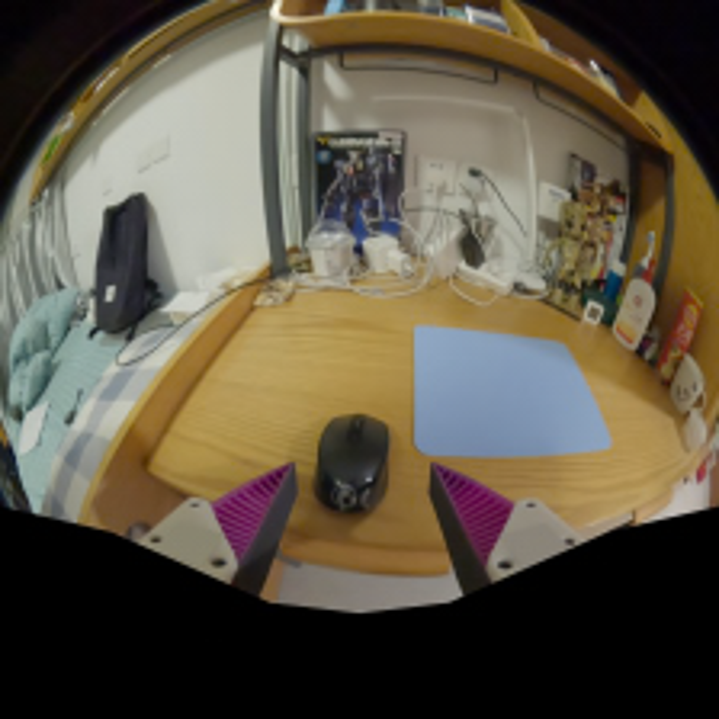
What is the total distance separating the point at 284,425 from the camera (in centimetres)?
27.8

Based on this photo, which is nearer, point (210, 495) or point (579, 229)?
point (210, 495)

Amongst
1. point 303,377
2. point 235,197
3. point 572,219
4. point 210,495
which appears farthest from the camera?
point 235,197

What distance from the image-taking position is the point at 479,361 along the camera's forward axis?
0.348 meters

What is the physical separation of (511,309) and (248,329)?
456 mm

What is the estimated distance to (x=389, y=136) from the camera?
0.427m

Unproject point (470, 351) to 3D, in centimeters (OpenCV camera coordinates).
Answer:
(15.1, -1.0, 36.5)

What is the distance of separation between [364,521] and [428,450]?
9.2 cm

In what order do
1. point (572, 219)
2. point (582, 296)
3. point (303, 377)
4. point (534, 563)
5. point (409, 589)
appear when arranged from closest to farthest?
1. point (534, 563)
2. point (303, 377)
3. point (572, 219)
4. point (582, 296)
5. point (409, 589)

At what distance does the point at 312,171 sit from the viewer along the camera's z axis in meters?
0.501

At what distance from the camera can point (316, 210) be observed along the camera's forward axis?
562 mm

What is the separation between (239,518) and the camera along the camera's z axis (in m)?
0.092

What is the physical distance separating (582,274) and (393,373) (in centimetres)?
53.8

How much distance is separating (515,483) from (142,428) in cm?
38.5

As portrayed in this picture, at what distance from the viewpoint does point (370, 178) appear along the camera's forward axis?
19.45 inches

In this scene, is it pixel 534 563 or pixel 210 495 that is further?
pixel 210 495

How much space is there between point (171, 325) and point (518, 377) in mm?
726

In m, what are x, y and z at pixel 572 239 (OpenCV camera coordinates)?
(0.473, -0.265, 0.441)

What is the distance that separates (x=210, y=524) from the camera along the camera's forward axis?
3.18 inches

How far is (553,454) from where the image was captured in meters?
0.235

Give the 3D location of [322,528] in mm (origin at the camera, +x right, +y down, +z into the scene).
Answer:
(-31, 139, 199)

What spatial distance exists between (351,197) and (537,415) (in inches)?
20.92

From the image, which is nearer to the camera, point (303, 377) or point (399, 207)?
point (303, 377)
